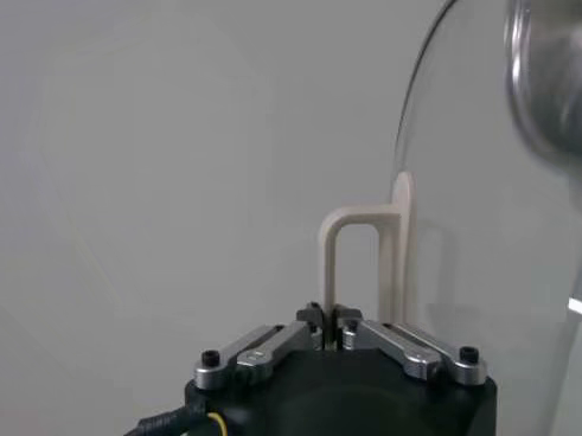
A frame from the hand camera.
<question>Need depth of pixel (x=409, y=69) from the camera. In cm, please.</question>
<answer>Approximately 48.1 centimetres.</answer>
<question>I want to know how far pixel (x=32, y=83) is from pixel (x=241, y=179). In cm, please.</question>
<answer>Approximately 30.9 centimetres.</answer>
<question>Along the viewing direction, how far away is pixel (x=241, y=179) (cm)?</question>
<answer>Approximately 52.9 centimetres.</answer>
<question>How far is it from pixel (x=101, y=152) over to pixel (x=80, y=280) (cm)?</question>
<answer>Approximately 19.6 centimetres.</answer>
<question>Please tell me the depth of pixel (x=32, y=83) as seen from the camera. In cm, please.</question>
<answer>Approximately 53.6 centimetres.</answer>
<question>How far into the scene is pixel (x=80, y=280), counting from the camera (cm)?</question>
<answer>Approximately 59.0 centimetres.</answer>
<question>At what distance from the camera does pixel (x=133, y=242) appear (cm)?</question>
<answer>Approximately 56.7 centimetres.</answer>
